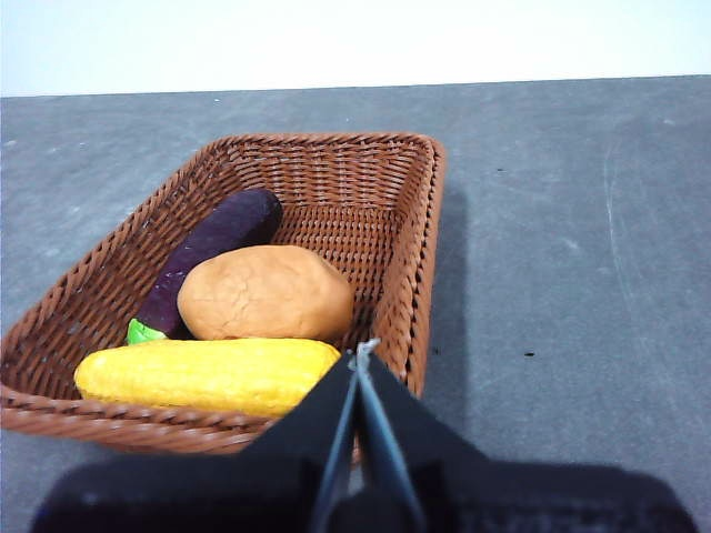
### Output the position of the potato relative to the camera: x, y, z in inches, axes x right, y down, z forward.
(-2.0, 0.5, 9.4)

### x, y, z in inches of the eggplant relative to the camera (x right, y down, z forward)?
(-3.1, -1.2, 13.1)

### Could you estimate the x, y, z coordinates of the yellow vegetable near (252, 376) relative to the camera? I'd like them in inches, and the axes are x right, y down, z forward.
(-1.9, 1.9, 8.4)

